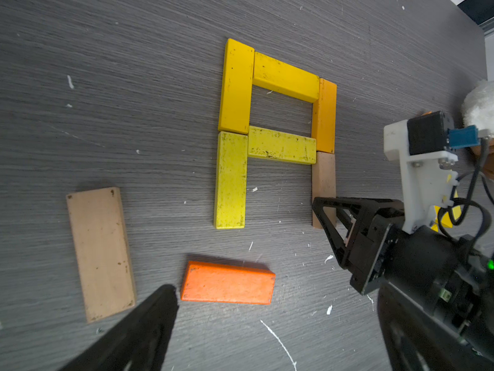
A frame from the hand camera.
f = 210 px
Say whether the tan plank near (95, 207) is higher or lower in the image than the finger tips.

higher

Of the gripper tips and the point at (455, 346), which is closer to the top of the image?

the gripper tips

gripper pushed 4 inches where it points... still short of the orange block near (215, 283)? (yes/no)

no

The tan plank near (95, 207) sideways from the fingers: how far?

left 5.2 inches

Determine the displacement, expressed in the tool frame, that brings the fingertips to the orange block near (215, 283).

left 2.0 inches / down 3.0 inches / forward 2.7 inches

